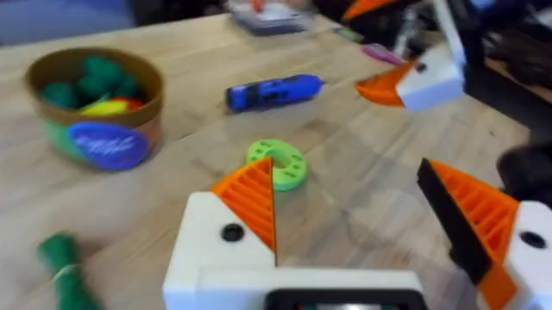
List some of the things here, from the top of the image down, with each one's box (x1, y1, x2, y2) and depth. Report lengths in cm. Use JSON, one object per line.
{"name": "clear plastic container", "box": [227, 0, 313, 35], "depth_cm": 80.3}
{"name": "pink object", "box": [361, 43, 405, 65], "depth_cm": 89.4}
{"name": "green ball", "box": [84, 56, 126, 87], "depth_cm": 37.0}
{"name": "green ball", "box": [114, 75, 138, 98], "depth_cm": 38.7}
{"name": "green ball", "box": [77, 76, 111, 99], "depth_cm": 37.0}
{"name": "green ball", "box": [41, 83, 80, 109], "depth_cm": 33.0}
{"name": "yellow toy", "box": [80, 99, 129, 116], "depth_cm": 31.9}
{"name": "green ring", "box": [246, 140, 307, 191], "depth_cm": 45.6}
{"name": "green bundle", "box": [38, 232, 100, 310], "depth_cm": 28.2}

